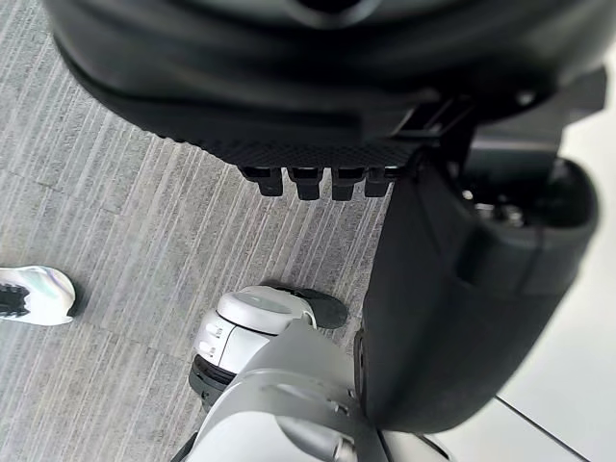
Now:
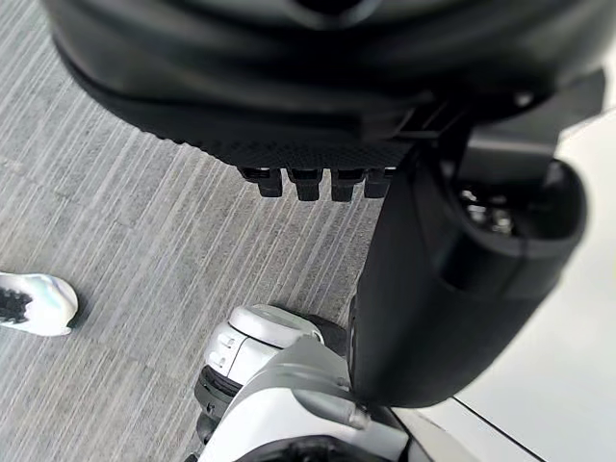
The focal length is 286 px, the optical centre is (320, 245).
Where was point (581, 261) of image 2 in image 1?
hidden
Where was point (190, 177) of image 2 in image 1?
[171, 157]
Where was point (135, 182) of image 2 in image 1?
[115, 166]
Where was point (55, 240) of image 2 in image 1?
[44, 231]
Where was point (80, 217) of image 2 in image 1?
[66, 206]
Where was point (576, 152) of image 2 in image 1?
hidden
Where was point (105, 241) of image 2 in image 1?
[93, 228]
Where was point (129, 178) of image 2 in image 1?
[109, 163]
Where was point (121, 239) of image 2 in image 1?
[110, 225]
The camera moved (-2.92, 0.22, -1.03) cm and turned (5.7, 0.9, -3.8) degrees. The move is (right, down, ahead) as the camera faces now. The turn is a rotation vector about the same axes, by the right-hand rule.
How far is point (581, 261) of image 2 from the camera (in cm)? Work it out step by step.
Same point in image 1: hidden, so can't triangulate
Depth by eye: about 30.9 cm
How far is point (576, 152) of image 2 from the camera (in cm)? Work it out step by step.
Same point in image 1: hidden, so can't triangulate
Depth by eye: about 39.6 cm
